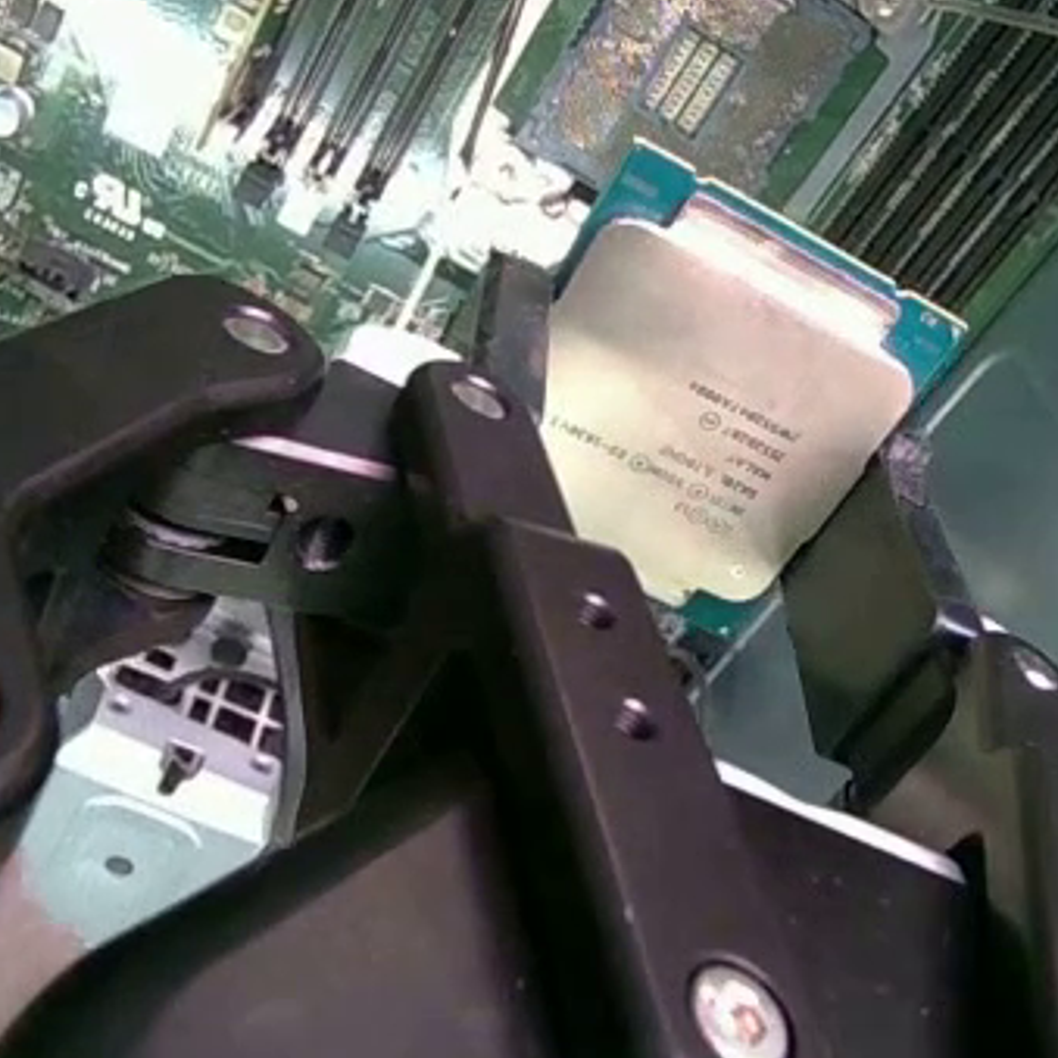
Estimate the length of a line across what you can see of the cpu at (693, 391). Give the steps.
True size ~ 4.3 cm
Edge pixels: (549, 307), (851, 483)
Apparent size = sqrt((851 - 549)**2 + (483 - 307)**2) = 350 px
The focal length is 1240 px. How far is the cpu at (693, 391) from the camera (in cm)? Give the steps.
Depth = focal length * true size / apparent size = 1240 * 4.3 / 350 = 15.2 cm
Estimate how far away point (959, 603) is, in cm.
13.2
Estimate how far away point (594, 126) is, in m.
0.260
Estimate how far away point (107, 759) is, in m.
0.249
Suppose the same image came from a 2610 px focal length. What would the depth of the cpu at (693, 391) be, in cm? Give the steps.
Depth = focal length * true size / apparent size = 2610 * 4.3 / 350 = 32.1 cm
